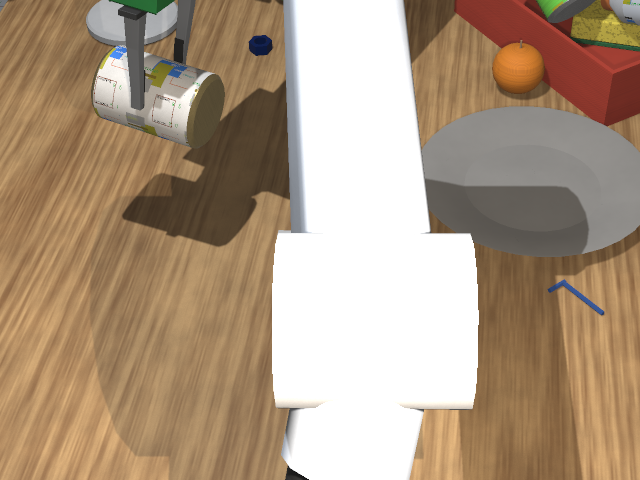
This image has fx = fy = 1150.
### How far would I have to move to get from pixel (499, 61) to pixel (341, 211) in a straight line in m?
0.88 m

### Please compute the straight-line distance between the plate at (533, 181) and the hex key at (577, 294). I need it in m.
0.17 m

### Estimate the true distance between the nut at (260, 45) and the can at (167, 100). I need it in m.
0.40 m

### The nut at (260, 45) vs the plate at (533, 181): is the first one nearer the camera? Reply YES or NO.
NO

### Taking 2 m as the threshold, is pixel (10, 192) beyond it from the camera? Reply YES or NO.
NO

